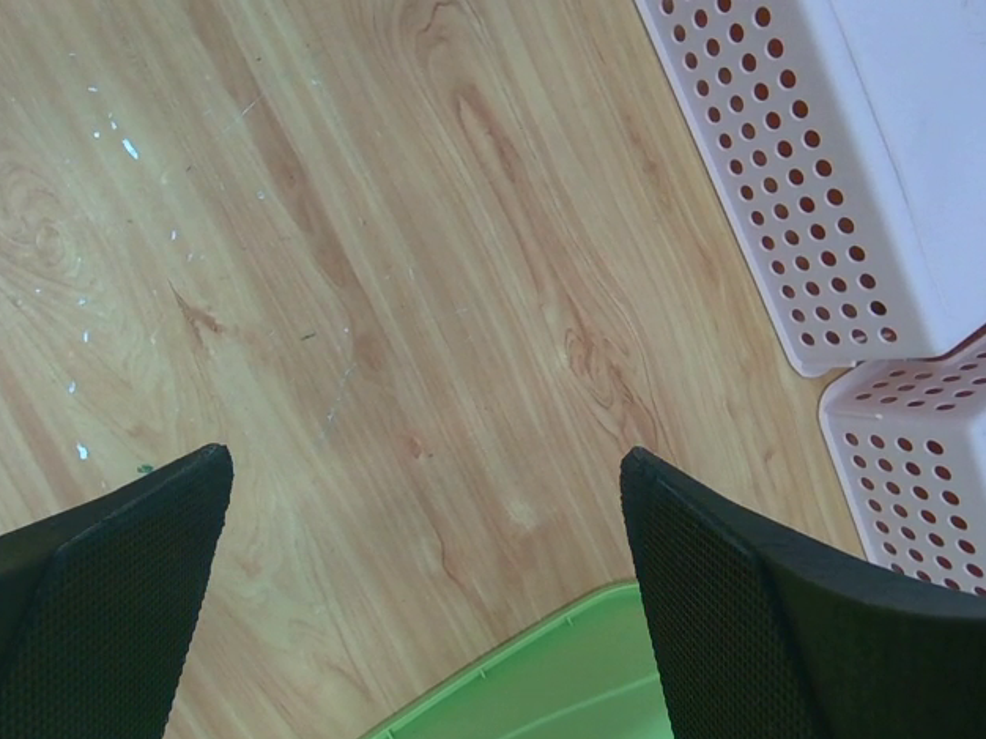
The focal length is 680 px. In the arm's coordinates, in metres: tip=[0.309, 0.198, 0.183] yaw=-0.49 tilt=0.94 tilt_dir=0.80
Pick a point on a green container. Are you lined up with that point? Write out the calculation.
Green container: at (561, 692)
Where the gripper would land if lowered straight down: (310, 424)
Error right in the picture ~ 0.108 m
Error up in the picture ~ -0.122 m
Picture right, in the arm's axes = (cos(yaw), sin(yaw)) = (cos(-0.49), sin(-0.49)) = (0.882, -0.471)
Picture up, in the arm's axes = (-sin(yaw), cos(yaw)) = (0.471, 0.882)
Move = error right * picture right + error up * picture up = 0.108 * (0.882, -0.471) + (-0.122) * (0.471, 0.882) = (0.038, -0.158) m
Target = tip + move = (0.309, 0.198) + (0.038, -0.158) = (0.347, 0.040) m
Distance to move = sqrt(0.038**2 + (-0.158)**2) = 0.163 m
Lined up (within 0.02 m)? 0.163 >= 0.02, so no
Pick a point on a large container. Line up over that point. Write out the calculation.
Large container: at (909, 125)
Where the gripper would land if lowered straight down: (310, 424)
Error right in the picture ~ 0.251 m
Error up in the picture ~ 0.134 m
Picture right, in the arm's axes = (cos(yaw), sin(yaw)) = (cos(-0.49), sin(-0.49)) = (0.882, -0.471)
Picture up, in the arm's axes = (-sin(yaw), cos(yaw)) = (0.471, 0.882)
Move = error right * picture right + error up * picture up = 0.251 * (0.882, -0.471) + 0.134 * (0.471, 0.882) = (0.284, 0.000) m
Target = tip + move = (0.309, 0.198) + (0.284, 0.000) = (0.593, 0.198) m
Distance to move = sqrt(0.284**2 + 0.000**2) = 0.284 m
Already lined up (within 0.02 m)? 0.284 >= 0.02, so no
